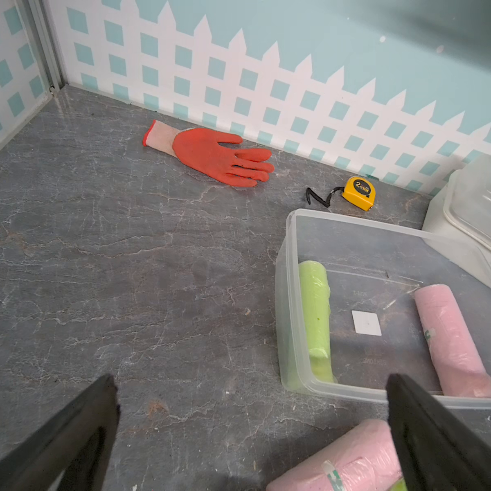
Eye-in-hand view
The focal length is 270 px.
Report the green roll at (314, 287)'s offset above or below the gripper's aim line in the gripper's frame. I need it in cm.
It's 11.5 cm down.

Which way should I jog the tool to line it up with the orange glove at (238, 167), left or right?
Easy: left.

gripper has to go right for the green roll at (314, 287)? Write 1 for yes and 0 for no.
1

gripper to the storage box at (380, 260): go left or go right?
Going by the photo, right.

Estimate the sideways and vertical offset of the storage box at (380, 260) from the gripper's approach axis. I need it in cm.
Go 20.6 cm right and 13.4 cm down.

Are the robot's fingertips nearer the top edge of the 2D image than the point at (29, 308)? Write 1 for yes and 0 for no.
0.

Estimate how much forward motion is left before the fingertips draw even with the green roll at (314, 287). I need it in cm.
21.4 cm more.

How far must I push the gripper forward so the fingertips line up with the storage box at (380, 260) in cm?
30.7 cm forward.

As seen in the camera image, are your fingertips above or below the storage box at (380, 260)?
The fingertips appear below the storage box at (380, 260) in the camera image.

